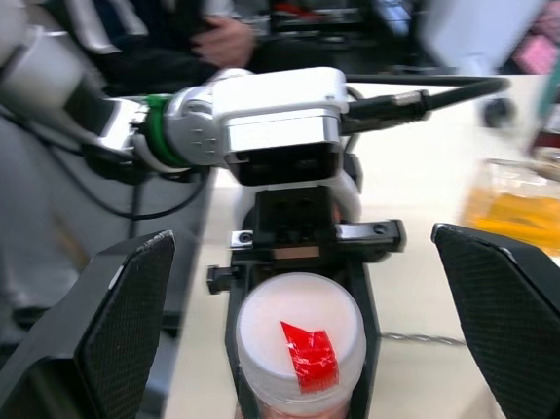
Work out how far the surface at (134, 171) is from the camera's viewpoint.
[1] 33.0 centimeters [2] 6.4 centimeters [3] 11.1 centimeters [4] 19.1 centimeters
[1]

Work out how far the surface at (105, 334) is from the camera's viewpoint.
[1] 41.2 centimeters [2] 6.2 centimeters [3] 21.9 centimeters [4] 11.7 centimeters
[2]

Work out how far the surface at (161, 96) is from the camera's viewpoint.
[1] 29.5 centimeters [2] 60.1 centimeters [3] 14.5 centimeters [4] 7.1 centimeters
[1]

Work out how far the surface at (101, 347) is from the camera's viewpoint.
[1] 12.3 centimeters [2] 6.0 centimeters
[2]

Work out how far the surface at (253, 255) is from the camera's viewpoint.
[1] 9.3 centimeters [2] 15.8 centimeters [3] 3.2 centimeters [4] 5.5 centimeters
[2]

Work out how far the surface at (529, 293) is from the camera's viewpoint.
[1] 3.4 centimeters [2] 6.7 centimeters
[2]

